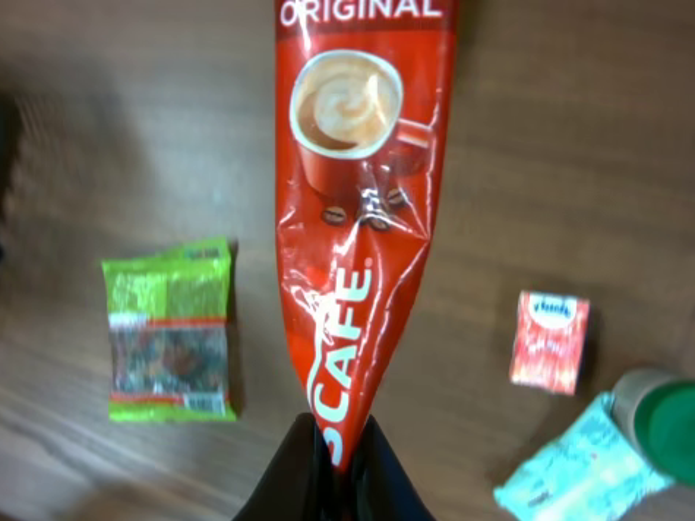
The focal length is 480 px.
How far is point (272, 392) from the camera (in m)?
0.459
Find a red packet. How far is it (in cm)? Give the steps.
Position in the image: (552, 315)
Edges: (542, 387), (555, 296)
Size in the image = √((555 - 542)² + (387 - 296)²) = 92 px
Physical size ≈ 7.4 cm
Depth = focal length × physical size / size in the image = 480 × 7.4 / 92 = 38.6 cm
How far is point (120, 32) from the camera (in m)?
0.526
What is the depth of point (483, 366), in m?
0.417
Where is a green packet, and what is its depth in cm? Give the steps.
Position in the image: (168, 286)
Edges: (166, 252), (172, 420)
Size in the image = √((172 - 166)² + (420 - 252)²) = 168 px
Physical size ≈ 17.2 cm
Depth = focal length × physical size / size in the image = 480 × 17.2 / 168 = 49.1 cm
